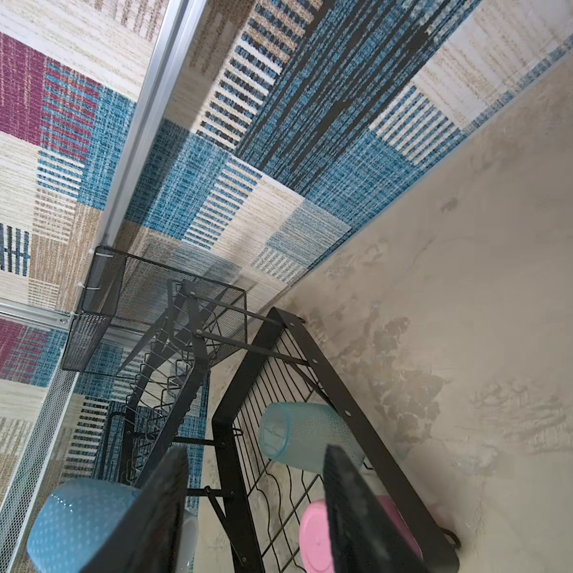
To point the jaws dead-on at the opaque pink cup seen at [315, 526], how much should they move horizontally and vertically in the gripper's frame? 5.6 cm right and 23.8 cm down
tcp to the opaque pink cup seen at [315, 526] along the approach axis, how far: 11.4 cm
